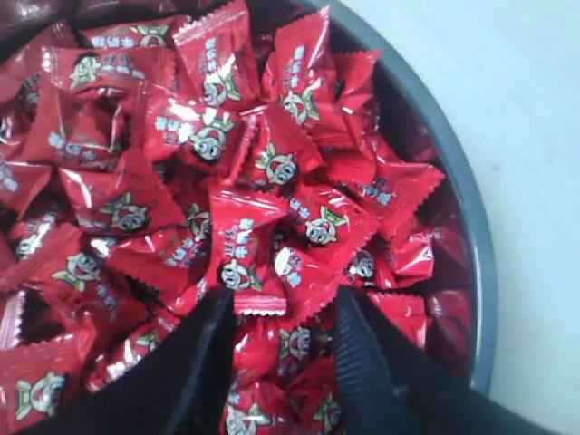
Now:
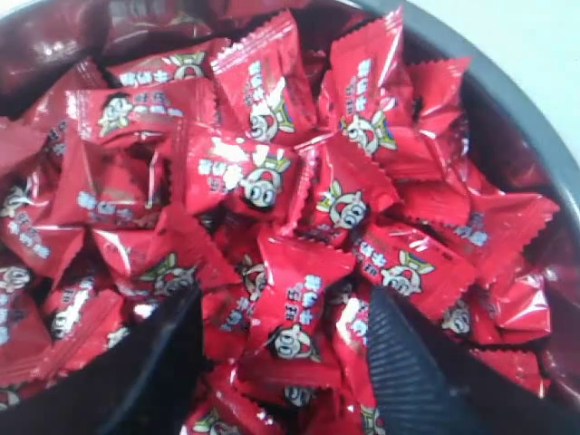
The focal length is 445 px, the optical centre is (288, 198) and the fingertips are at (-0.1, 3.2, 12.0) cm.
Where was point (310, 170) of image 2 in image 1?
[250, 132]
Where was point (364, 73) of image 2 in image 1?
[299, 57]
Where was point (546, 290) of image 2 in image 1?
[432, 244]
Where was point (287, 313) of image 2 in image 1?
[226, 250]
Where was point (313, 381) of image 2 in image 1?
[255, 307]
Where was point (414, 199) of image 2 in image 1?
[334, 163]
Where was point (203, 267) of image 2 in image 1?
[155, 207]
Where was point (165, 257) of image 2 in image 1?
[122, 194]
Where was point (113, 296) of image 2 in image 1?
[73, 229]
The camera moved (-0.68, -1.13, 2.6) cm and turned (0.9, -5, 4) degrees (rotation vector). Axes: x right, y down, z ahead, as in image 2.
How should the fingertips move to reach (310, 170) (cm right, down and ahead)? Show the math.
Match in image 1: (250, 132)
Lens distortion: small
Without the rotation = (250, 132) rotated by (-0.9, 5, -4) degrees = (285, 141)
Parallax in y = 141 - 170 = -29 px
Pixels from centre = 141 - 198 = -57 px
Depth = (focal length * move down - pixels from centre * move ahead) / parallax = (445 * (-1.13) - (-57) * 2.6) / (-29) = (-502.85 - (-148.2)) / (-29) = -354.65 / (-29) = 12.2 cm
Right of the camera = (x - centre x) * depth / focal length = (310 - 288) * 12.2 / 445 = 0.6 cm
Down from the camera = (y - centre y) * depth / focal length = (170 - 198) * 12.2 / 445 = -0.8 cm
Offset = (right, down, depth) - fingertips = (0.6, -0.8, 12.2) - (-0.1, 3.2, 12.0) = (0.7, -4.0, 0.2) cm
Is that point where the fingertips would close? no
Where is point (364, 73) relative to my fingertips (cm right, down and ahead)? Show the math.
Match in image 1: (299, 57)
Lens distortion: small
Without the rotation = (299, 57) rotated by (-0.9, 5, -4) degrees = (328, 62)
Parallax in x = 328 - 364 = -36 px
Pixels from centre = 328 - 288 = 40 px
Depth = (focal length * move right - pixels from centre * move ahead) / parallax = (445 * (-0.68) - 40 * 2.6) / (-36) = (-302.6 - 104) / (-36) = -406.6 / (-36) = 11.3 cm
Right of the camera = (x - centre x) * depth / focal length = (364 - 288) * 11.3 / 445 = 1.9 cm
Down from the camera = (y - centre y) * depth / focal length = (73 - 198) * 11.3 / 445 = -3.2 cm
Offset = (right, down, depth) - fingertips = (1.9, -3.2, 11.3) - (-0.1, 3.2, 12.0) = (2.0, -6.4, -0.7) cm
Is that point where the fingertips would close? no
